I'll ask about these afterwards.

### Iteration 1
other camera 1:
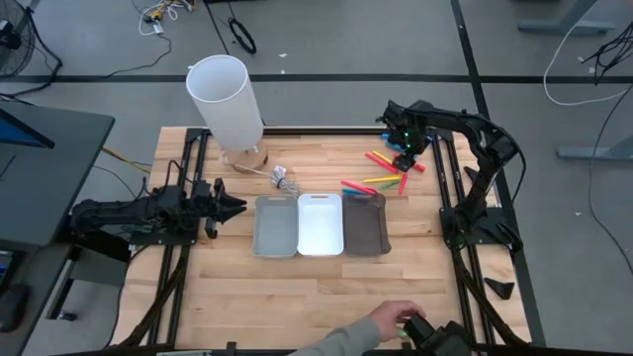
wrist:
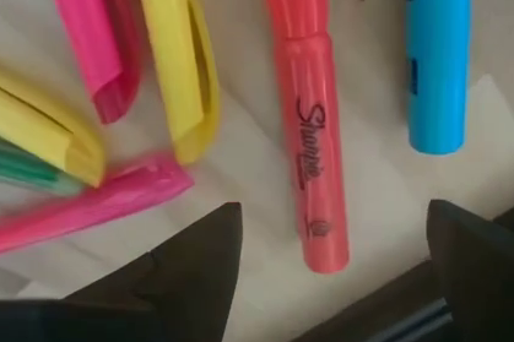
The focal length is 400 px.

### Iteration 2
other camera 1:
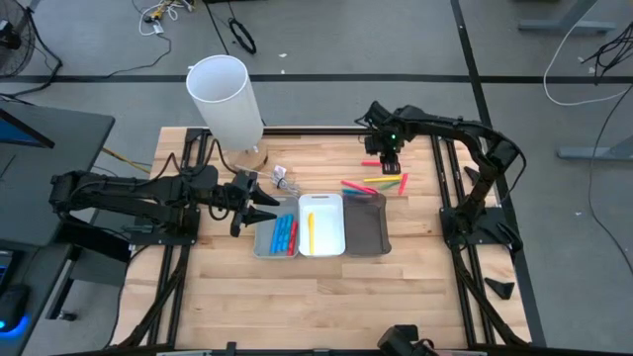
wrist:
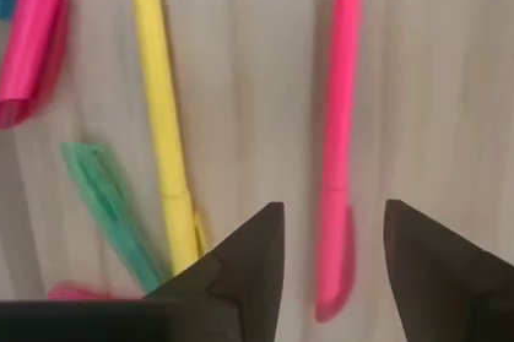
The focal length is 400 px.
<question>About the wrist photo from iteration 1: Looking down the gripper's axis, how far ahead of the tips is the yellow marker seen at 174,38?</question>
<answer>1.4 cm.</answer>
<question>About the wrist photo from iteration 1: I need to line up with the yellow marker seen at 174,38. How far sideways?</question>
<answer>4.4 cm to the left.</answer>
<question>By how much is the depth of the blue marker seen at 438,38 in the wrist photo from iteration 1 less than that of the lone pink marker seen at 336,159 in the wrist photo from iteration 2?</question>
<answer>5.0 cm.</answer>
